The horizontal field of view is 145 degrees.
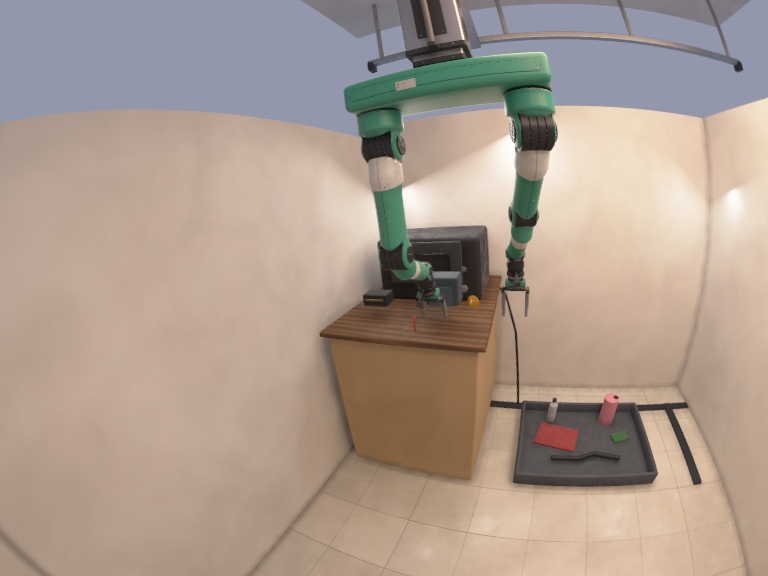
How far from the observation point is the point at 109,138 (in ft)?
1.749

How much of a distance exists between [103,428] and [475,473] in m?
1.717

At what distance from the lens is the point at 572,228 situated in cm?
165.4

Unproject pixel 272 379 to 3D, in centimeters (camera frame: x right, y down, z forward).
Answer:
(-47.5, 39.0, 119.8)

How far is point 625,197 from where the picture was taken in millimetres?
1432

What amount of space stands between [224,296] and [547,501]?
1.772 metres

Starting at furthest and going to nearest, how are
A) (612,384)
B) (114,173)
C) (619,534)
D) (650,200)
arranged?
(612,384), (650,200), (619,534), (114,173)

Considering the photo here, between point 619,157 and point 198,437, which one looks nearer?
point 198,437

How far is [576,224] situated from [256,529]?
7.993ft

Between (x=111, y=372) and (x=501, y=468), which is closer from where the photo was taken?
(x=111, y=372)

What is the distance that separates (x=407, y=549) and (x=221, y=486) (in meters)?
0.876

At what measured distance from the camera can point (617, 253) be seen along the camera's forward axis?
5.117 feet

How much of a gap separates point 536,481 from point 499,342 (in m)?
1.065

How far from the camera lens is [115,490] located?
0.507 meters

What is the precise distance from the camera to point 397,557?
1004 millimetres

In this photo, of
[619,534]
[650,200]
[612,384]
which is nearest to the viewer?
[619,534]

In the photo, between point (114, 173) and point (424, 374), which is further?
point (424, 374)

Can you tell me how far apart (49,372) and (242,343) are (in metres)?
0.721

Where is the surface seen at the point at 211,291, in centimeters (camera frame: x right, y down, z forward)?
(-59.4, 1.2, 93.3)

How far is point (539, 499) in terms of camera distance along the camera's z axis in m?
1.159

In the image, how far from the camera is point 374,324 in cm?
145.1

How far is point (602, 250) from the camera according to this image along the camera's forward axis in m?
1.603

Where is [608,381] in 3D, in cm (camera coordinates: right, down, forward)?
(171.3, 71.3, 180.4)
